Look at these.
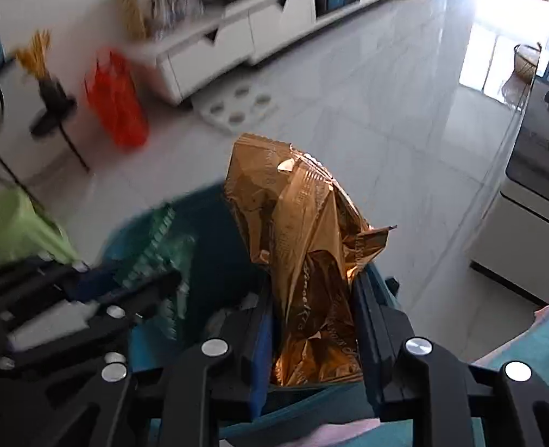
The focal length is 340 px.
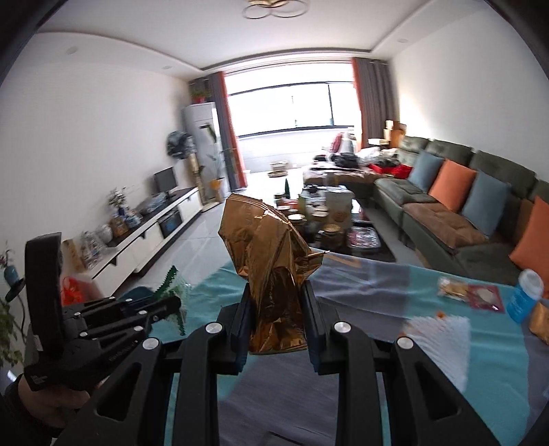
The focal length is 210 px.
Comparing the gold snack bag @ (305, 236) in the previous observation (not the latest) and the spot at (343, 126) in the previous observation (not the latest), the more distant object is the spot at (343, 126) in the previous observation (not the latest).
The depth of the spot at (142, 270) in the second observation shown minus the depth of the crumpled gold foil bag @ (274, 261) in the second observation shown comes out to 1618 mm.
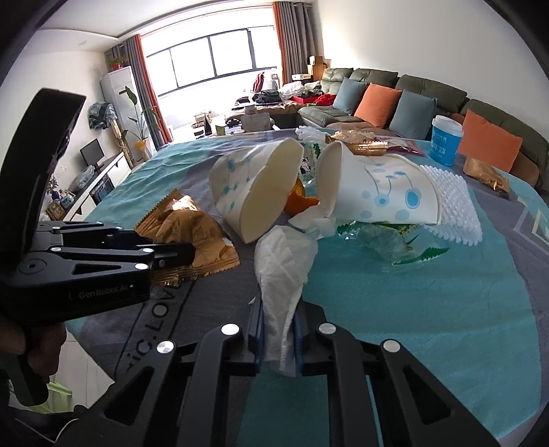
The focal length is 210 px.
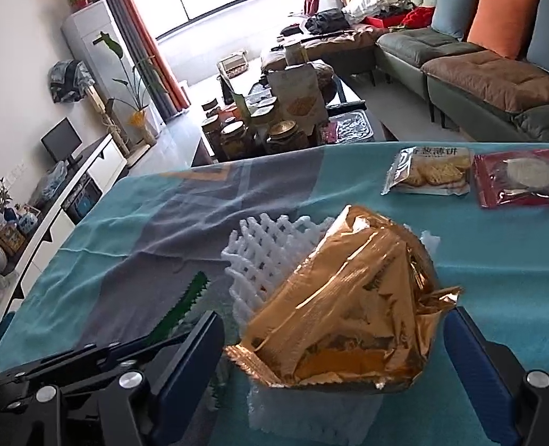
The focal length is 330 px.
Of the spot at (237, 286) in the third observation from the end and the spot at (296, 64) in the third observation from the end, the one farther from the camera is the spot at (296, 64) in the third observation from the end.
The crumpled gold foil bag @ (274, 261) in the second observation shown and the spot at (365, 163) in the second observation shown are 2991 mm apart.
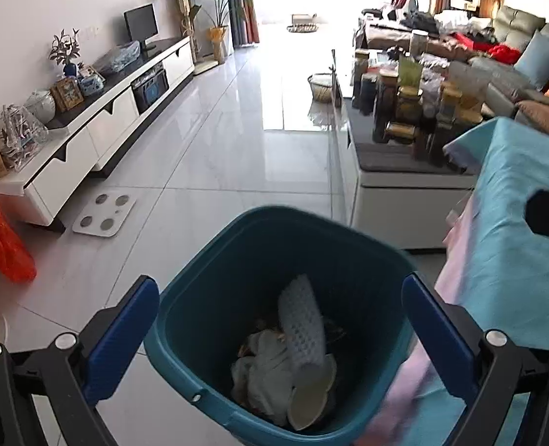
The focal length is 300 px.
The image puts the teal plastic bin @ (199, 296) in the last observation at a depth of 273 mm.
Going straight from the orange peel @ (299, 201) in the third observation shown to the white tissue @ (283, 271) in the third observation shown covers 84 mm.
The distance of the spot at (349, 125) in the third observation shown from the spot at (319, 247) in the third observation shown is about 1648 mm.
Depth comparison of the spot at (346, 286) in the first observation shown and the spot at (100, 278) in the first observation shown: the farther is the spot at (100, 278) in the first observation shown.
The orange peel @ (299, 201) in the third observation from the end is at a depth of 171 mm.
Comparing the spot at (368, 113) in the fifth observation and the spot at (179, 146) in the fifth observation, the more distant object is the spot at (179, 146) in the fifth observation.
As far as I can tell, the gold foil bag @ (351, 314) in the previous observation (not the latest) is 115 mm from the camera.
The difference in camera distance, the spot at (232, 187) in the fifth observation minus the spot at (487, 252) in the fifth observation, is 1207 mm.
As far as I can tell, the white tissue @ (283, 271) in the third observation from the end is 104 mm from the camera.
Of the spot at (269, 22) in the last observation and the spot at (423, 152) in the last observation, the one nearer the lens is the spot at (423, 152) in the last observation.
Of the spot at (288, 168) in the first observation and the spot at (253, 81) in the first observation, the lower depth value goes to the spot at (288, 168) in the first observation.
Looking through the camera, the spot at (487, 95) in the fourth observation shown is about 908 mm away.
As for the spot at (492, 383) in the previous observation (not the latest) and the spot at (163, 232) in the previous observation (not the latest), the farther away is the spot at (163, 232) in the previous observation (not the latest).
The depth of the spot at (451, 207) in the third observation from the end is 145 mm.
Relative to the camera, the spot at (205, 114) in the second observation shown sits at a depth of 2911 mm.
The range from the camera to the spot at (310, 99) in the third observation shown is 2191 mm.
